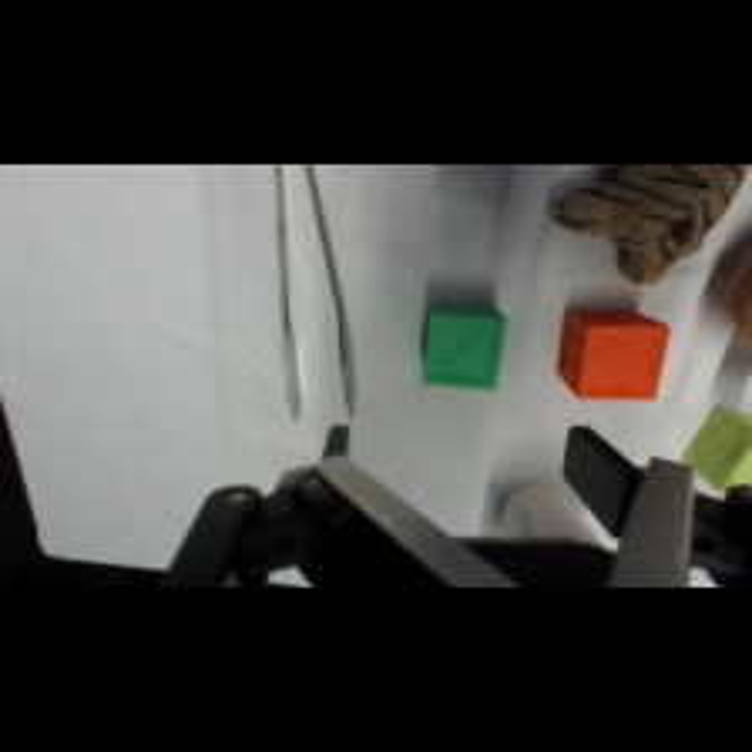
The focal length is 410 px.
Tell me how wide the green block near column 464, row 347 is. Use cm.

I'd estimate 5.6 centimetres.

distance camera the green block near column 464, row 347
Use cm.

Estimated at 29.8 centimetres.

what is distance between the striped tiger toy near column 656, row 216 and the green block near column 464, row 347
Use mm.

I get 137 millimetres.

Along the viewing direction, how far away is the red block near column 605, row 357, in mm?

Roughly 289 millimetres.

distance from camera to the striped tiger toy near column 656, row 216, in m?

The camera is 0.239 metres from the striped tiger toy near column 656, row 216.

